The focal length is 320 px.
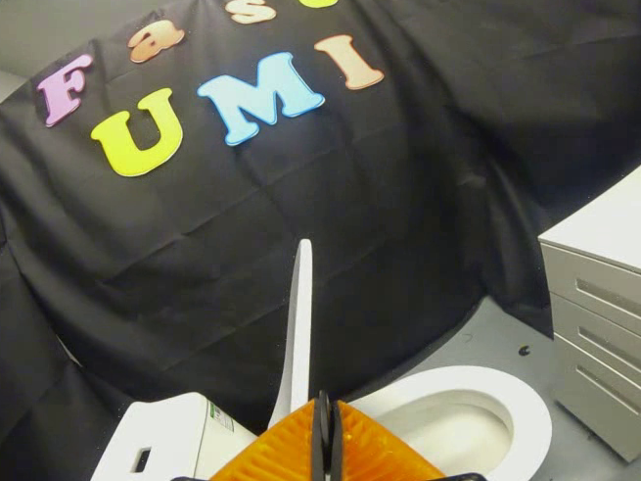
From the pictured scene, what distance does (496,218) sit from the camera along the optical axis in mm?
1180

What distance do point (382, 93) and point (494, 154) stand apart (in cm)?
50.8

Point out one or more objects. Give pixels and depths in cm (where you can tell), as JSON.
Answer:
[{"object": "white toilet lid", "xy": [298, 333]}, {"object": "white bowl", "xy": [471, 422], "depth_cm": 40.8}, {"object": "white tank", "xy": [158, 461], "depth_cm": 29.5}]

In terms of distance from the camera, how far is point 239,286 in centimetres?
101.0

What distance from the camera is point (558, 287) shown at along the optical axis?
0.482 m

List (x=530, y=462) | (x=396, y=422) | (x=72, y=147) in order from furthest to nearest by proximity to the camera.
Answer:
(x=72, y=147), (x=396, y=422), (x=530, y=462)

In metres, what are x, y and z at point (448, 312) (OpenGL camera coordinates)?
(0.554, -0.345, -1.273)

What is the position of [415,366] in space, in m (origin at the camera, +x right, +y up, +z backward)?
(0.413, -0.621, -1.246)

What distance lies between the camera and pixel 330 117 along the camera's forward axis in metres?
1.065

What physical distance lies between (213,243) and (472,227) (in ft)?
3.286

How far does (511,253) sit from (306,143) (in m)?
0.956

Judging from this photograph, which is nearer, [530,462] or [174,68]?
[530,462]

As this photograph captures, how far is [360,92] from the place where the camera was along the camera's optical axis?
1.091 m

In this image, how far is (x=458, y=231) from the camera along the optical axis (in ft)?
4.093

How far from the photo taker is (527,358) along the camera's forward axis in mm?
933

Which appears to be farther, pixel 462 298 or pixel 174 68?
pixel 462 298

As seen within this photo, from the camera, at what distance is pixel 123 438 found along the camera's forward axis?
35.9 centimetres

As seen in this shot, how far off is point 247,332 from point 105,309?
1.668 feet
